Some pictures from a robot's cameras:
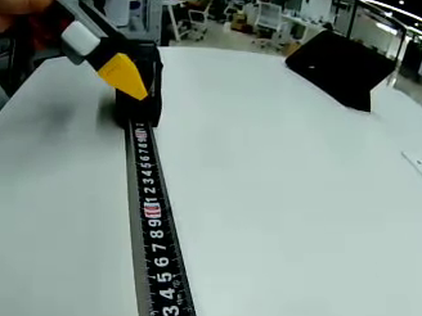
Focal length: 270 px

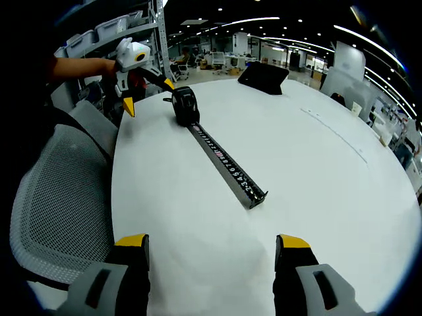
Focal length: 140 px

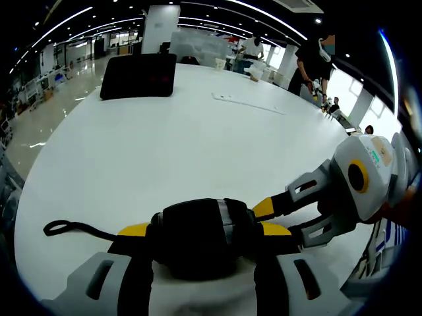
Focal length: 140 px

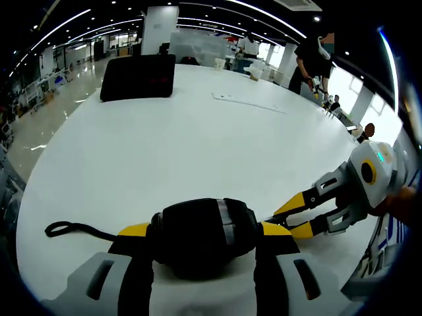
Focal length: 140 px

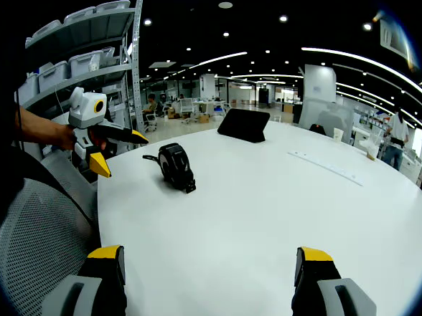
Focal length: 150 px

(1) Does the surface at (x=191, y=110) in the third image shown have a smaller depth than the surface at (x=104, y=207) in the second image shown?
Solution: Nope.
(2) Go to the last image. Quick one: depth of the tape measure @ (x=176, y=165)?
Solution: ~29.6 cm.
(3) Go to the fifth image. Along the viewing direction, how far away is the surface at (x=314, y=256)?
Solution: ~7.3 cm.
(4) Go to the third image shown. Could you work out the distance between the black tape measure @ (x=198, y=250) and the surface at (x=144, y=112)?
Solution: ~32.4 cm.
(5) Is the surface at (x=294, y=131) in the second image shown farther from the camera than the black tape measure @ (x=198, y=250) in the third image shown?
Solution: Yep.
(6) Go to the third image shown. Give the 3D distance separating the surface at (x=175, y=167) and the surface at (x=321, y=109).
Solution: ~173.5 cm.
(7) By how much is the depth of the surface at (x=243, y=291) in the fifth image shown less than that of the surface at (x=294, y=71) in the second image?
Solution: 376.4 cm.
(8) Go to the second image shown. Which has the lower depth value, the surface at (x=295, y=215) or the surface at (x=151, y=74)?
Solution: The surface at (x=295, y=215).
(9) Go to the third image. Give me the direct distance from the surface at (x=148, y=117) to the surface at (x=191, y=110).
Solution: ~11.1 cm.
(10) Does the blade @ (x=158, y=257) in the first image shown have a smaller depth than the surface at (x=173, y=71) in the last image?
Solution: Yep.
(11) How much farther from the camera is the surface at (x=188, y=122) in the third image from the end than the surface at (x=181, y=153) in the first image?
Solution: 5.3 cm.
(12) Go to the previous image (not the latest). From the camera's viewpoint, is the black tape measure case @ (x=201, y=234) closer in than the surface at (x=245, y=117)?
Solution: Yep.
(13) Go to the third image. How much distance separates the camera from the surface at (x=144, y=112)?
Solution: ~30.2 cm.
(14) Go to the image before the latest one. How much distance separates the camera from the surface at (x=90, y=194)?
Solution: ~14.7 cm.
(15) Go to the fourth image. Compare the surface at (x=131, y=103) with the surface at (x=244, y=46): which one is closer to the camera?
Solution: The surface at (x=131, y=103).
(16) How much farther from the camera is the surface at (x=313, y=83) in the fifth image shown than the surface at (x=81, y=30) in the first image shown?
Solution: 350.3 cm.
